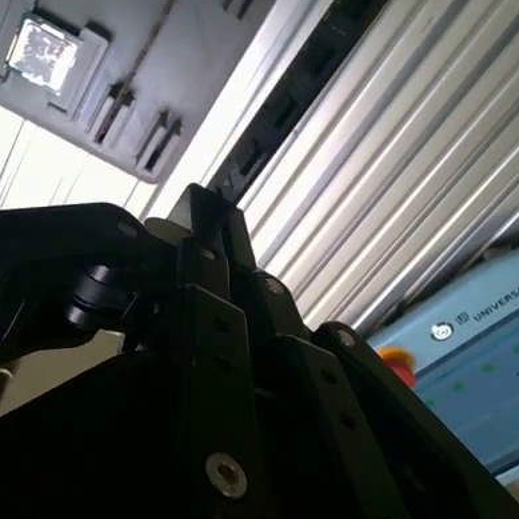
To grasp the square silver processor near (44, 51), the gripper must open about 3.6cm.
